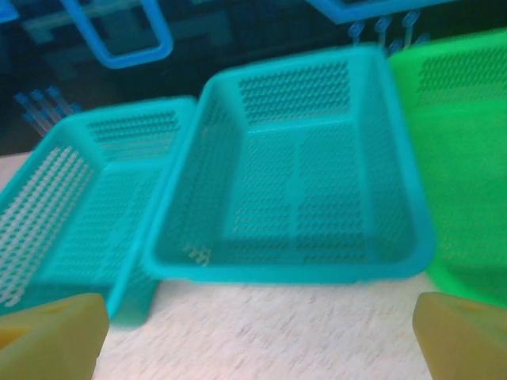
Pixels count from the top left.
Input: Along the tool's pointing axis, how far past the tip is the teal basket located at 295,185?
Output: The remaining forward travel before the fingers are even with the teal basket located at 295,185 is 13.0 in.
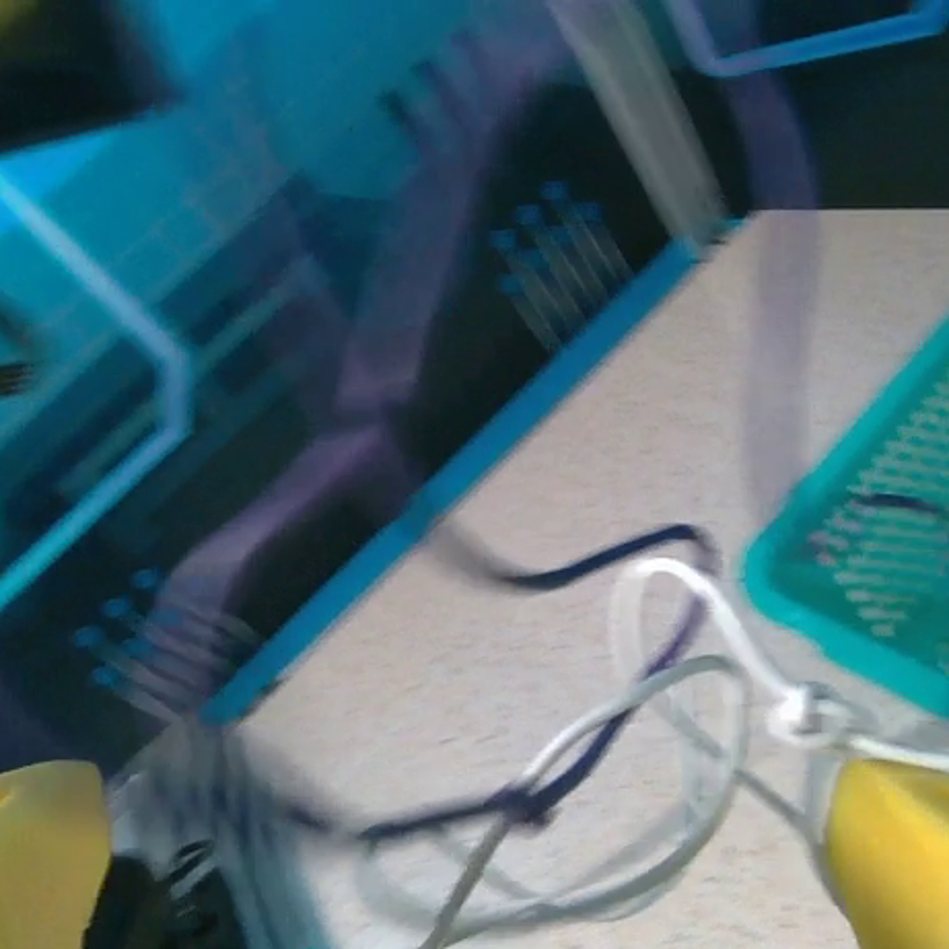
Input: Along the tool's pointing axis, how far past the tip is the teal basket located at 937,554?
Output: The remaining forward travel before the fingers are even with the teal basket located at 937,554 is 11.5 in.
